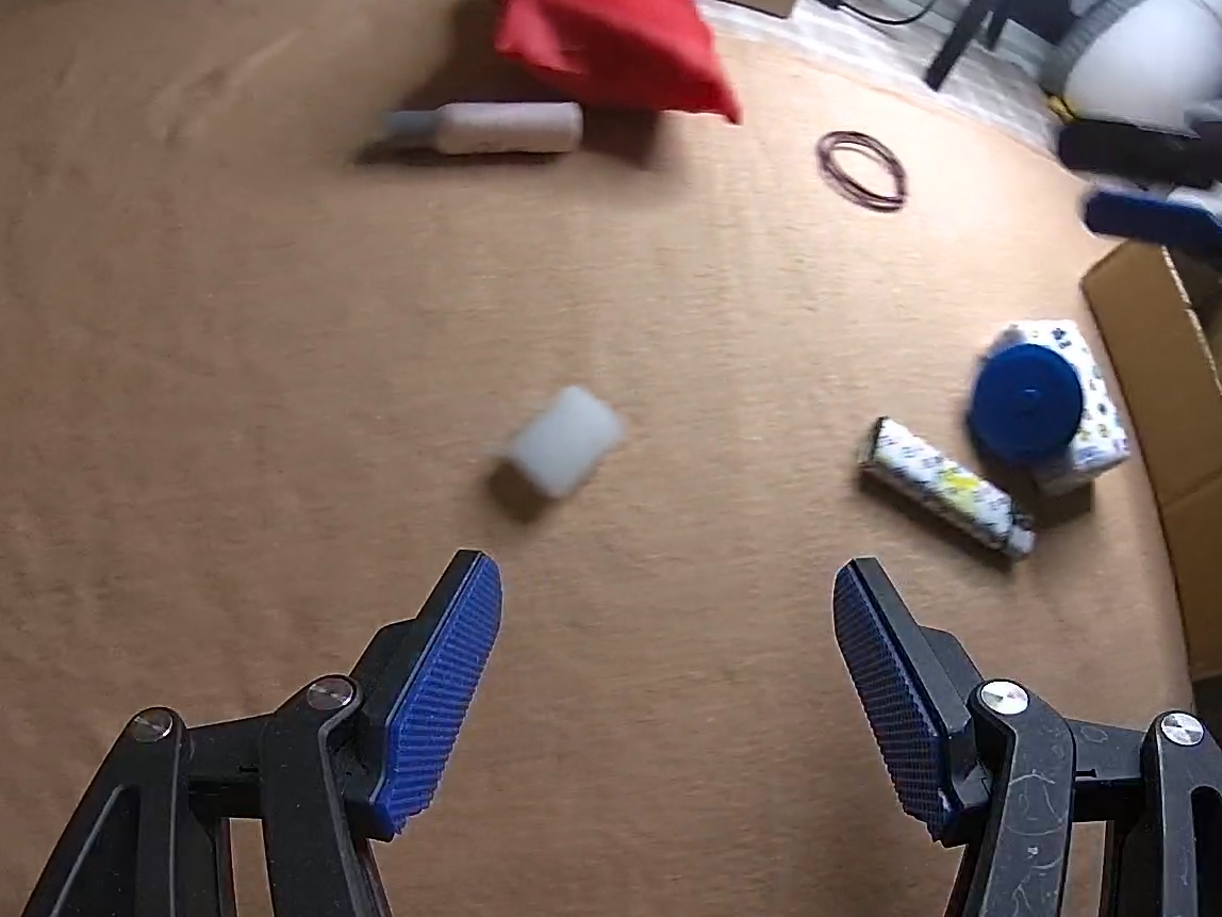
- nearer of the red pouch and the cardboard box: the red pouch
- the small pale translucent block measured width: 0.02 m
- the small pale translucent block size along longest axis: 0.03 m
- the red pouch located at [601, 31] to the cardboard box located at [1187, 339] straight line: 0.32 m
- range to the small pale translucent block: 0.18 m
